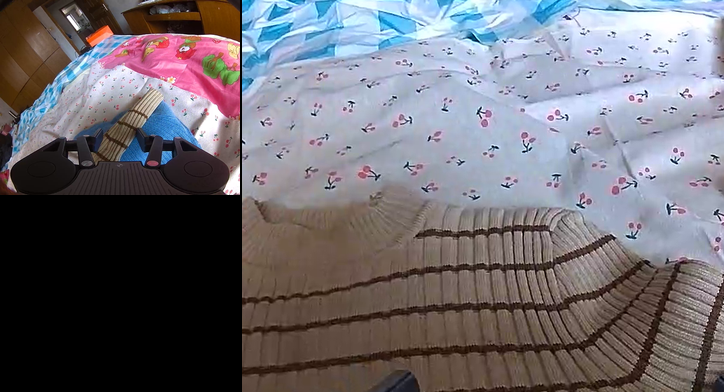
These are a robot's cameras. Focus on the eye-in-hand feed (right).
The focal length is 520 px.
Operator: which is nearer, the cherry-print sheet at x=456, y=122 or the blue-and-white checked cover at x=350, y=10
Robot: The cherry-print sheet
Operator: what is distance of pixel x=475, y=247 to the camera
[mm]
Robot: Approximately 318 millimeters
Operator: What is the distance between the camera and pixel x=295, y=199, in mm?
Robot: Approximately 384 millimeters
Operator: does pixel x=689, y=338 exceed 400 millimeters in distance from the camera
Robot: Nope
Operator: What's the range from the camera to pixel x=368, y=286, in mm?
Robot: Approximately 302 millimeters
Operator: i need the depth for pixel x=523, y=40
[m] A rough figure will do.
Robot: Approximately 0.60 meters
